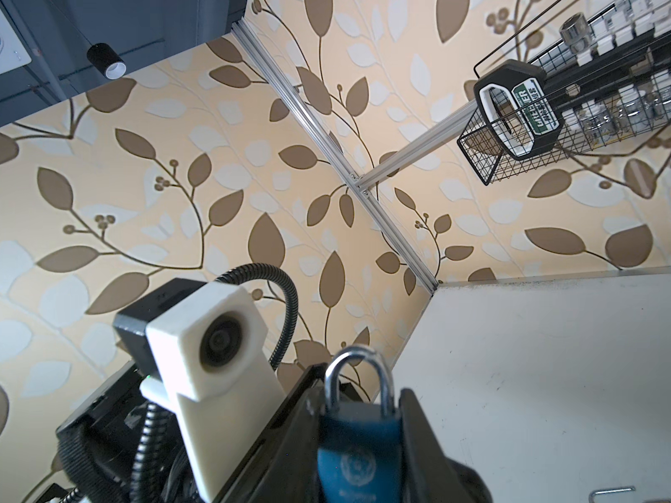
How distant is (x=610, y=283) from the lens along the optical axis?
510 mm

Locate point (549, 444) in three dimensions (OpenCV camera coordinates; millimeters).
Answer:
(329, 279, 410)

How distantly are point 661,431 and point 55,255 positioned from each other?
39.50 inches

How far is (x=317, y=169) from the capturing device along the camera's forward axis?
2.838 feet

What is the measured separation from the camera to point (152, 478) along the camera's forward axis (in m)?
0.167

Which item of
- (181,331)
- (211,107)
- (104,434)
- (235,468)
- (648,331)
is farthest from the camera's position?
(211,107)

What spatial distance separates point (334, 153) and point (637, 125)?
69.9 cm

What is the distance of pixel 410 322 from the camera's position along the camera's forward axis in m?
0.942

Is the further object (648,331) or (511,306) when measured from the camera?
(511,306)

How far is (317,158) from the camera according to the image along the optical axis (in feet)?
2.856

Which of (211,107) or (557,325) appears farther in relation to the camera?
(211,107)

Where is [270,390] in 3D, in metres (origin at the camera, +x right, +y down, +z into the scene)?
(-0.033, 0.069, 0.155)

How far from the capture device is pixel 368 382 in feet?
2.762

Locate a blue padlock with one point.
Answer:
(358, 449)

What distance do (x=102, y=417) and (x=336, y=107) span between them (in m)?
0.767

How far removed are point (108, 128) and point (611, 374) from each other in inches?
41.04

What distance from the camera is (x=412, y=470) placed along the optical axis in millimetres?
61

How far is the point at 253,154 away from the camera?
0.783 metres
